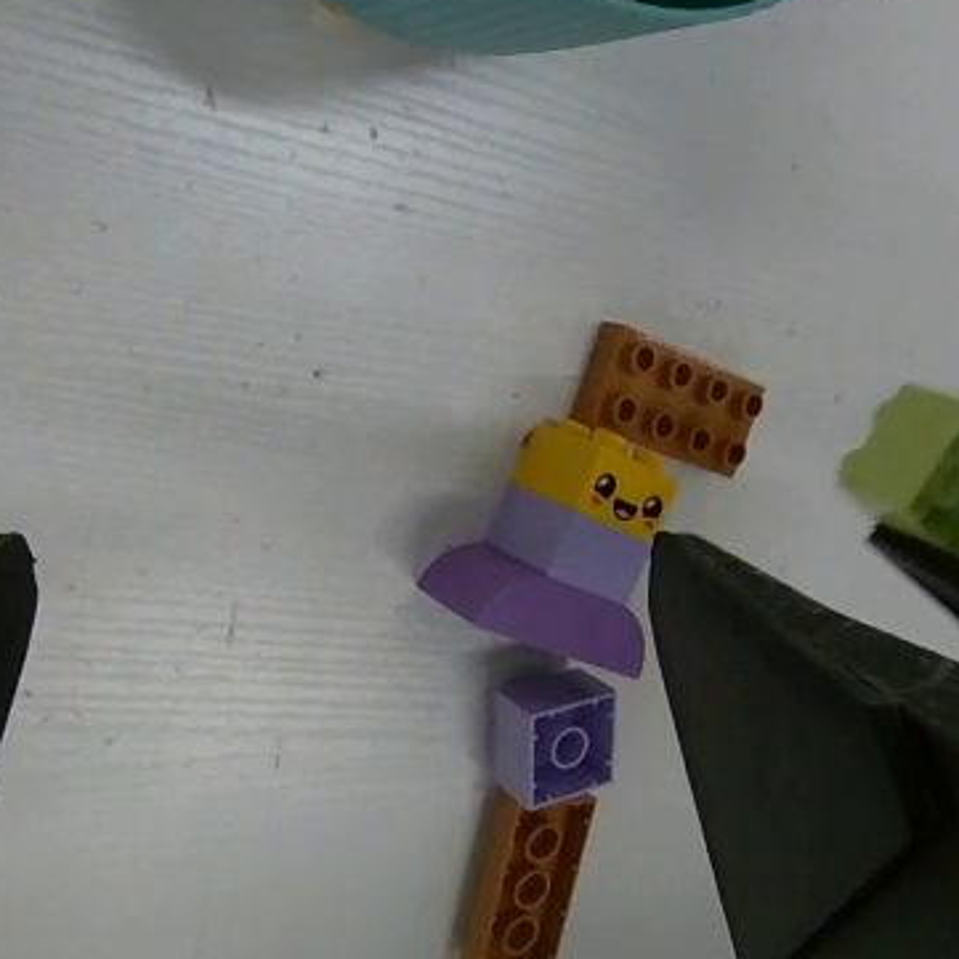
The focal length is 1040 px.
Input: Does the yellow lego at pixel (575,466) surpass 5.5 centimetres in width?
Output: Nope.
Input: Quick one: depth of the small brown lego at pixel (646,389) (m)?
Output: 0.311 metres.
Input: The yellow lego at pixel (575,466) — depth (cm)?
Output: 28.7 centimetres.
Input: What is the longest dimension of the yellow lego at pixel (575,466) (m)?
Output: 0.045 metres.
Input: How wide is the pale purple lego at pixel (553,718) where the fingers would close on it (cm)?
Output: 3.6 centimetres.
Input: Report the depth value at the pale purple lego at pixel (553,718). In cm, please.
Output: 30.9 centimetres.
